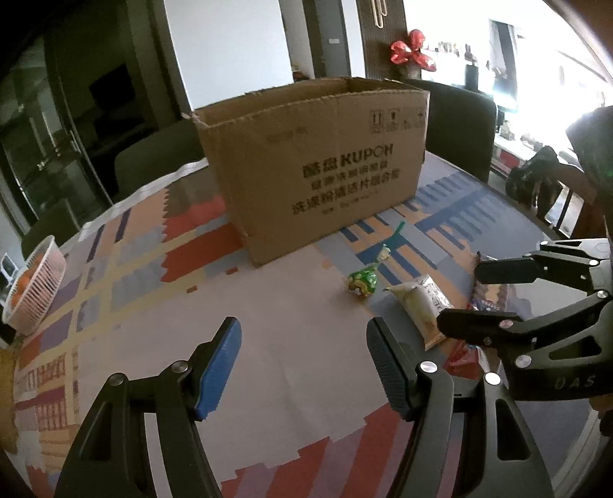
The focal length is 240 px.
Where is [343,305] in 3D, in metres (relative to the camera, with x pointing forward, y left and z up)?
(0.202, -0.034, -0.040)

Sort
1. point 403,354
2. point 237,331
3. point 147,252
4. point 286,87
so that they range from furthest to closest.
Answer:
point 147,252
point 286,87
point 237,331
point 403,354

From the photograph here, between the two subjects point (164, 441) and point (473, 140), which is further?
point (473, 140)

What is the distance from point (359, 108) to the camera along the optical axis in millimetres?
165

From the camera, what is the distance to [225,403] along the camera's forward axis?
154 mm

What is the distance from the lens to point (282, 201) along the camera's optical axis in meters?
0.201

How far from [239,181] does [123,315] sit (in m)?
0.224

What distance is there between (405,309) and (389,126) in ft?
0.556

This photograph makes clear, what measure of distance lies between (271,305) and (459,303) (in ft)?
0.577

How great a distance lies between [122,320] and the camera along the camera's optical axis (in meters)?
0.219

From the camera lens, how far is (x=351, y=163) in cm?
20.4

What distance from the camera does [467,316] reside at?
10.2 cm

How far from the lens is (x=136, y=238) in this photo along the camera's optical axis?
13.14 inches

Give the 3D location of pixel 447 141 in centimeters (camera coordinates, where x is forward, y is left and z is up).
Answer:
(57.7, -45.8, 37.9)

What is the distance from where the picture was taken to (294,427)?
0.451ft

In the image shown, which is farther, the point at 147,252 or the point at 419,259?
the point at 147,252

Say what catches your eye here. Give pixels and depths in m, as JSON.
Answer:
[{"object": "lollipop", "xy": [362, 282], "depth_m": 0.190}]

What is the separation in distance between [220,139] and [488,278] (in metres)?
0.223
